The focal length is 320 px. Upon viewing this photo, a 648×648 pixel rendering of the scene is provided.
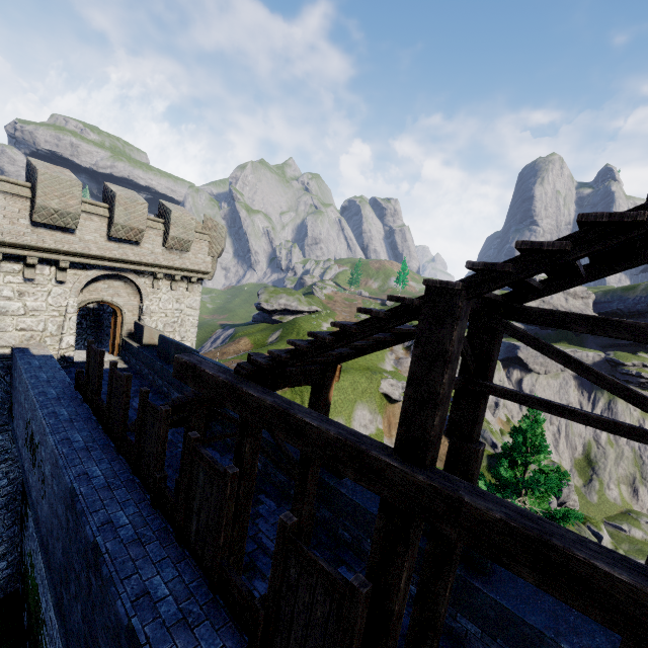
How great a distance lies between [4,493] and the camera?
1264 centimetres

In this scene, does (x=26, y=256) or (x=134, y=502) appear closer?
(x=134, y=502)

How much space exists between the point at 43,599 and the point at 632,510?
76.5 m

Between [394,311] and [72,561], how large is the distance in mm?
6767

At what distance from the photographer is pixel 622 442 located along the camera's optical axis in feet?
195

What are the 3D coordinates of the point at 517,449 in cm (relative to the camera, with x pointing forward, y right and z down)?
(1461, 874, 564)

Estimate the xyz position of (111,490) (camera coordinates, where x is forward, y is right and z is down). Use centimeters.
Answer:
(571, -374, 293)

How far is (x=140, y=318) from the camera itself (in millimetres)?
16438

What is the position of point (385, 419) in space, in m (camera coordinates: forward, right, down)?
(40.88, 7.73, 12.07)

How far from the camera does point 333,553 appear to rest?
644cm

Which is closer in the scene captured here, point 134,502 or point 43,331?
point 134,502

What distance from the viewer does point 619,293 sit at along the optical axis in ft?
217

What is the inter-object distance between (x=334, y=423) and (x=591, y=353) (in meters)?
79.4

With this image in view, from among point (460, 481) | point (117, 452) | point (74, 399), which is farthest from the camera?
point (74, 399)

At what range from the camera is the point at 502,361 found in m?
68.7

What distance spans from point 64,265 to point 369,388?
111 ft

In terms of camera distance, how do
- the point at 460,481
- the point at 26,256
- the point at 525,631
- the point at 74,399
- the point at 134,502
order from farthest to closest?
the point at 26,256
the point at 74,399
the point at 134,502
the point at 525,631
the point at 460,481

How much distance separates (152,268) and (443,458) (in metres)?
37.0

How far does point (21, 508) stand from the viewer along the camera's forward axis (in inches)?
521

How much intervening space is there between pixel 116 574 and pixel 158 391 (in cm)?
944

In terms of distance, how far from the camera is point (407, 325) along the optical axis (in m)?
4.70

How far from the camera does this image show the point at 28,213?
38.5 ft

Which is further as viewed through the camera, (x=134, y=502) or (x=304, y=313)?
(x=304, y=313)
